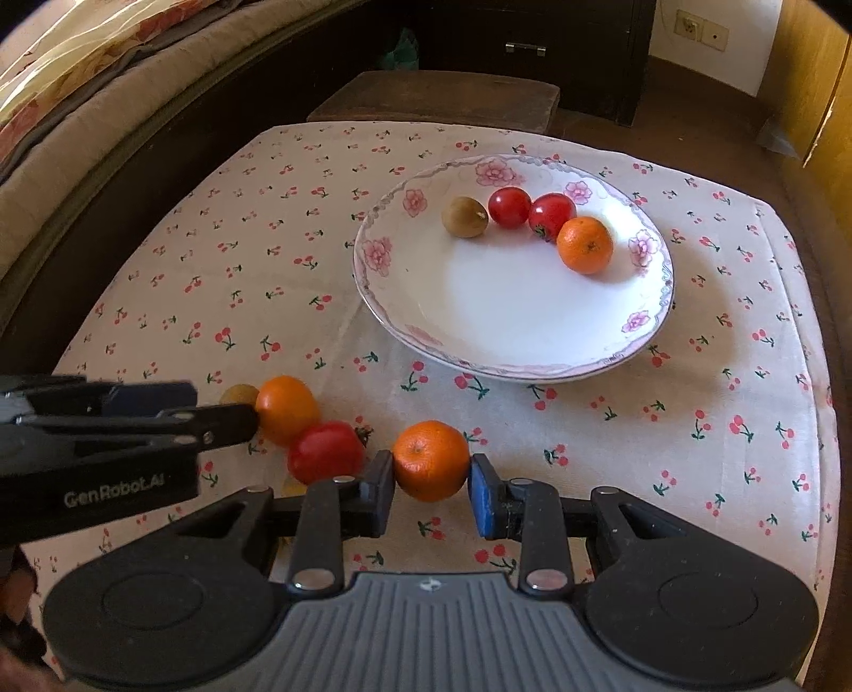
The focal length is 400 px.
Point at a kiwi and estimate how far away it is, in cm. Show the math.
Position in the image: (465, 215)
Endpoints: (441, 217), (489, 217)
Size in the image = 489 − 441 = 48 px
Real size ≈ 3.0 cm
Depth = focal length × real size ÷ size in the image = 400 × 3.0 ÷ 48 = 25.0 cm
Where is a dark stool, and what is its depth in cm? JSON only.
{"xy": [435, 101], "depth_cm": 37.4}
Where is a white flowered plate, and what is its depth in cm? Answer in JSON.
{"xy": [647, 313], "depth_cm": 18.5}
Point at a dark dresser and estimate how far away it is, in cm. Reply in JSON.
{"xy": [531, 48], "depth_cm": 65.8}
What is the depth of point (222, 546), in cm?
6.0
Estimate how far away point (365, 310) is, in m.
0.237
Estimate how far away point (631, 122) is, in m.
0.742
